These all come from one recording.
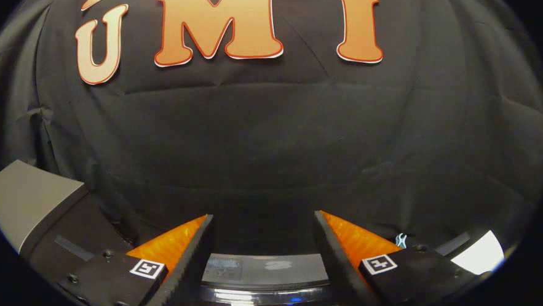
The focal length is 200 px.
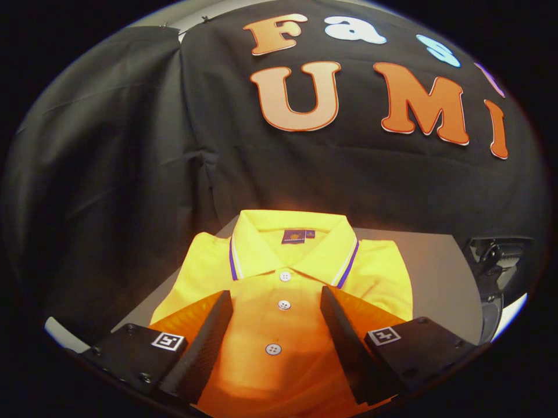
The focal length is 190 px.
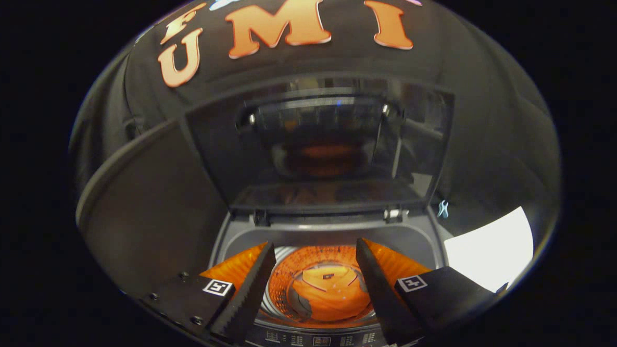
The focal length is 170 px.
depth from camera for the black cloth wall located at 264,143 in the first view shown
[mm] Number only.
585
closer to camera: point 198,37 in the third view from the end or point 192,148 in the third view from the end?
point 198,37 in the third view from the end
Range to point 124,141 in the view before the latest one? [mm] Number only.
373
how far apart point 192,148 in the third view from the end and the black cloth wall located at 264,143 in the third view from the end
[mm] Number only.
228
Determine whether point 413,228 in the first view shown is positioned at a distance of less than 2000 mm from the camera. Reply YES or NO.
YES.
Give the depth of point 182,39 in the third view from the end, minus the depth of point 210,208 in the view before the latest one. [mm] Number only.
-339
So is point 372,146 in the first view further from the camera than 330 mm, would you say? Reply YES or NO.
YES.
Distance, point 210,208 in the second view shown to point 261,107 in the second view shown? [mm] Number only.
518
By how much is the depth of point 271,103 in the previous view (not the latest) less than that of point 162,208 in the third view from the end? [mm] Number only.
139
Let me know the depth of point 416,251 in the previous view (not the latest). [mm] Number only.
260
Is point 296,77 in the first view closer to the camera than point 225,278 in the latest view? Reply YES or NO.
NO.
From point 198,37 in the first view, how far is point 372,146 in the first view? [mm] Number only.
672
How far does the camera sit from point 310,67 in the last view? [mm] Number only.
468
